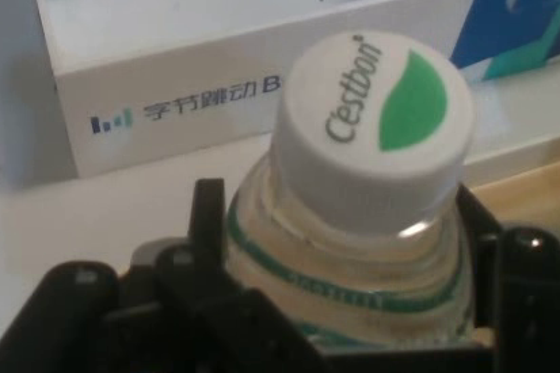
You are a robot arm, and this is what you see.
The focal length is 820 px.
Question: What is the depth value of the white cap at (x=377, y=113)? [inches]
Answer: 5.6 inches

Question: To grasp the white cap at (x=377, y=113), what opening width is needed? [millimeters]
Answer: 32 millimeters

